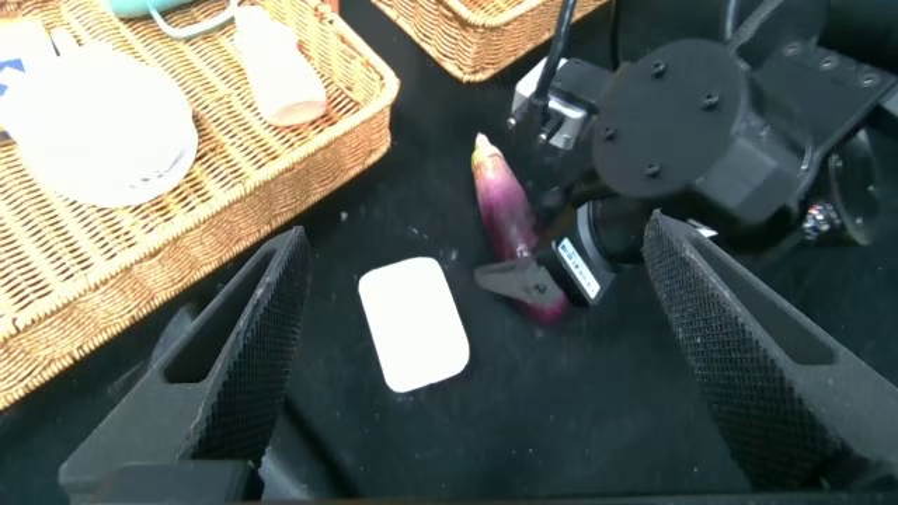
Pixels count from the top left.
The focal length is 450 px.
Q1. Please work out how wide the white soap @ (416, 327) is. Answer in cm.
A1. 6.0 cm

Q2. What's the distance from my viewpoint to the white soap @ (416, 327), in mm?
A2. 304 mm

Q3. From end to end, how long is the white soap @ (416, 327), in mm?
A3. 84 mm

